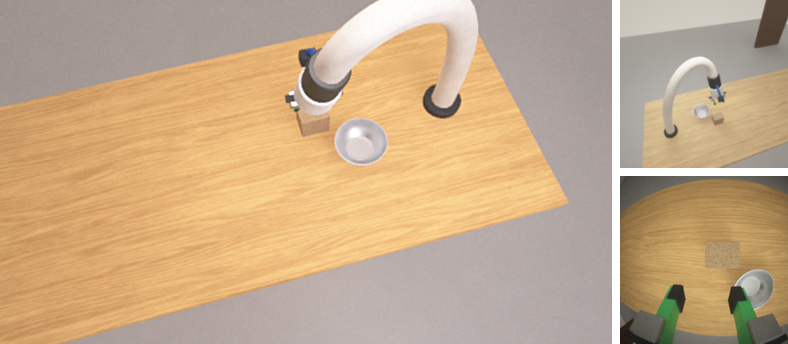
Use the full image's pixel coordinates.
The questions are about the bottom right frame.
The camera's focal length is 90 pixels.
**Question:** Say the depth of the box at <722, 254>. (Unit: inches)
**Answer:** 6.4in.

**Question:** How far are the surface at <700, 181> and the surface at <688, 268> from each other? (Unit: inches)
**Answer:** 11.6in.

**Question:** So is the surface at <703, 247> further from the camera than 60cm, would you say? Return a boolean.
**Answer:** False

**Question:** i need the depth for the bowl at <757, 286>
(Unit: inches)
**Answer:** 8.4in.

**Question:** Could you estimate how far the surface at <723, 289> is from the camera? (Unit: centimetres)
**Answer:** 23.7cm.

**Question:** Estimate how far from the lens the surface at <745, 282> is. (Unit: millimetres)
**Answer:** 220mm.

